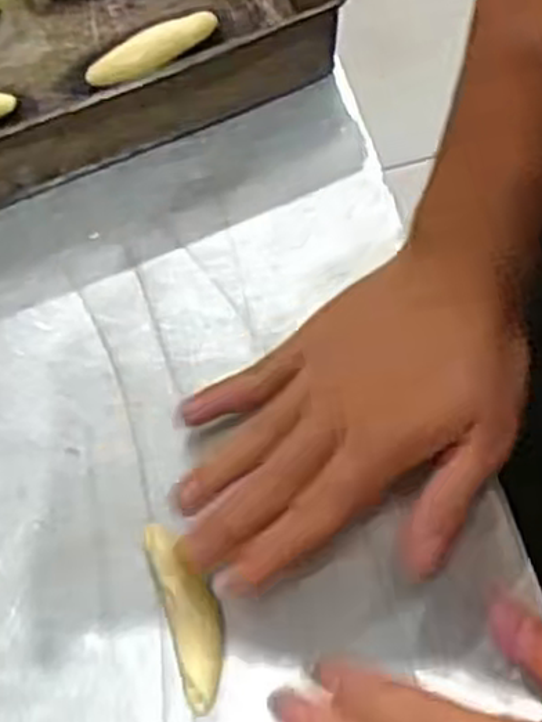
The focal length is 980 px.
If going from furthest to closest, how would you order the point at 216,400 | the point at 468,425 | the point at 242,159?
the point at 242,159
the point at 216,400
the point at 468,425

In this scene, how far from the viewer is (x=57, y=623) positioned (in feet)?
1.33

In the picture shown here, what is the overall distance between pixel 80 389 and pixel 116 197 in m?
0.10

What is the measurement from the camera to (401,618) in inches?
15.86

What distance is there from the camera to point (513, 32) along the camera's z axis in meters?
0.36

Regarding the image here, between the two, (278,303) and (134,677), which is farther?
(278,303)

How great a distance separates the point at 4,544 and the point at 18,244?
140 mm

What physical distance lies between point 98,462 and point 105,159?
146 millimetres

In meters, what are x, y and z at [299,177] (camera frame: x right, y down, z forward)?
(0.014, -0.090, 0.472)

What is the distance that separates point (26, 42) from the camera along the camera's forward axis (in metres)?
0.50

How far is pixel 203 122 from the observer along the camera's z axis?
474 mm

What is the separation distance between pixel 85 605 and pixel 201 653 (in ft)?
0.18

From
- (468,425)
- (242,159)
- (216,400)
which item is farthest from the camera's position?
(242,159)

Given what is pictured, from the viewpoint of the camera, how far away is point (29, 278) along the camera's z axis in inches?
17.99

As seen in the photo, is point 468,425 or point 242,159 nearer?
point 468,425

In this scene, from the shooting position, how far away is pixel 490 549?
15.94 inches

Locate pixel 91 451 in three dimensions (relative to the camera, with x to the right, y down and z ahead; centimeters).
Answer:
(-7.7, 3.8, 42.8)

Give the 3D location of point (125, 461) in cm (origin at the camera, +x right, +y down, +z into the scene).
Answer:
(-6.3, 4.2, 42.6)

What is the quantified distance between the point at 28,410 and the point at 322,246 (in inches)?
5.98

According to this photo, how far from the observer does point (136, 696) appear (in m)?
0.40

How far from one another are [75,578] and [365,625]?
0.12 metres

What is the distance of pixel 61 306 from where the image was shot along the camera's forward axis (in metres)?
0.45

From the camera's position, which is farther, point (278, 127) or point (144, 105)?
point (278, 127)
